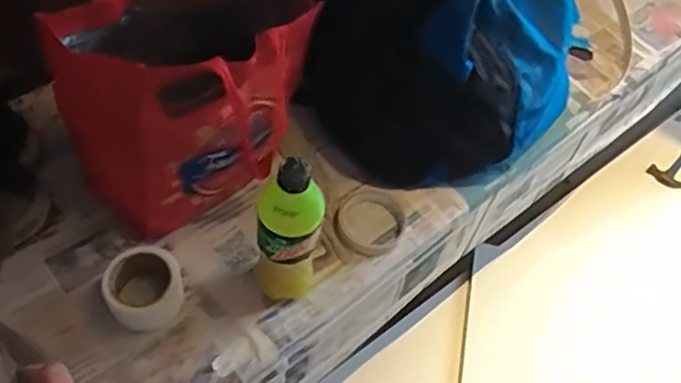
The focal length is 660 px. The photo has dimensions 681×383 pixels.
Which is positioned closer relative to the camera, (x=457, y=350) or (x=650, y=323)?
(x=457, y=350)

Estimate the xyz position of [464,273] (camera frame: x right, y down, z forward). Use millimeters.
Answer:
(287, 191, 1523)

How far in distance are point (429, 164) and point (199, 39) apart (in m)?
0.317

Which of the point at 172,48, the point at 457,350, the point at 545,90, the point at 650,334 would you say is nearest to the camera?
the point at 172,48

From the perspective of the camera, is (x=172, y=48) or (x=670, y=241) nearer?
(x=172, y=48)

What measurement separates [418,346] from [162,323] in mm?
771

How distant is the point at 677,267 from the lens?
168.6 centimetres

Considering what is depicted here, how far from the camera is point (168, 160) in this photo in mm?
705

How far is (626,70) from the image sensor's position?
1020mm

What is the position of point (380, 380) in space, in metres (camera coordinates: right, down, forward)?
(0.083, 0.391, 1.357)

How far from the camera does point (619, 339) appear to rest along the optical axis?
1606 millimetres

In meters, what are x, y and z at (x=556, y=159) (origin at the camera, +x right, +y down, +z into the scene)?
(0.336, -0.050, 1.020)

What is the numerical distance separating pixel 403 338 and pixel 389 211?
64.6cm

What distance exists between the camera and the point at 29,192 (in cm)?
76.2

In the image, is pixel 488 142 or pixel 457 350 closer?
pixel 488 142

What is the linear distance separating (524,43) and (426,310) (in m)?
0.803

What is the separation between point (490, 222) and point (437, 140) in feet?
0.836

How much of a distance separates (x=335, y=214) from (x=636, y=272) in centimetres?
118.2

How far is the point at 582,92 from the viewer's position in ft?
3.213

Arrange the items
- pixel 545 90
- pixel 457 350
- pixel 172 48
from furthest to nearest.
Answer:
pixel 457 350 > pixel 545 90 > pixel 172 48

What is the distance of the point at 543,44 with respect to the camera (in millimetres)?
858

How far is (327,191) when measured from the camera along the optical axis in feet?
2.773

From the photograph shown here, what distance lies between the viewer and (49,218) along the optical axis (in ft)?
2.541
